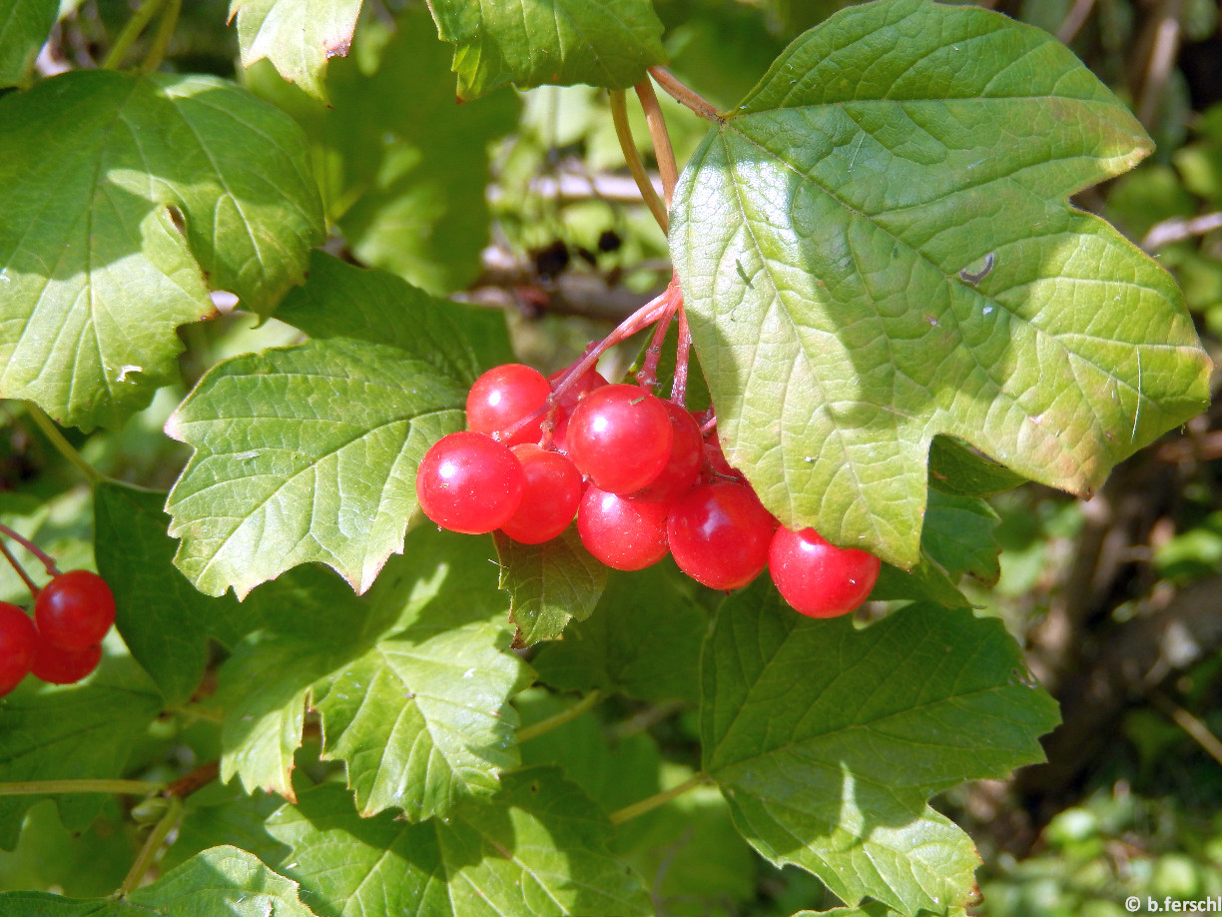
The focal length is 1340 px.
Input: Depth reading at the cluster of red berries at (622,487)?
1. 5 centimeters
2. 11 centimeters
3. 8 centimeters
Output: 2
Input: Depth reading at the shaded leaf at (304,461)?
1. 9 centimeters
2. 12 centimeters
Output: 2
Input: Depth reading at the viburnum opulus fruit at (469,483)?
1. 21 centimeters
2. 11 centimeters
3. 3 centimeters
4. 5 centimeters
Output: 2
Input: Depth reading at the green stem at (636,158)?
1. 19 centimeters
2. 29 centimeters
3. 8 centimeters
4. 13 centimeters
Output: 4
